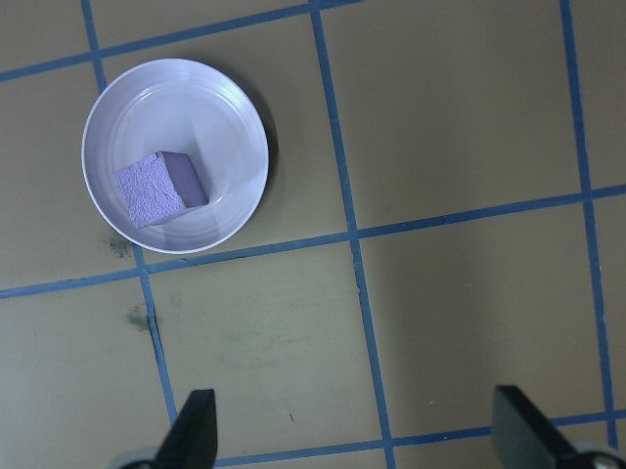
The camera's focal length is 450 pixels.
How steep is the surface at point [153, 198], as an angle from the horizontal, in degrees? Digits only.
10
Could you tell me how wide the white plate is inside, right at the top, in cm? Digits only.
19
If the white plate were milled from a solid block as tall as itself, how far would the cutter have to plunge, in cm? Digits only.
2
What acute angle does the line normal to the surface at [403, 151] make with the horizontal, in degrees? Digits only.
90
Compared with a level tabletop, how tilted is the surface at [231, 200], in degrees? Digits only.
18
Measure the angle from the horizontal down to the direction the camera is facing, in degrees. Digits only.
81
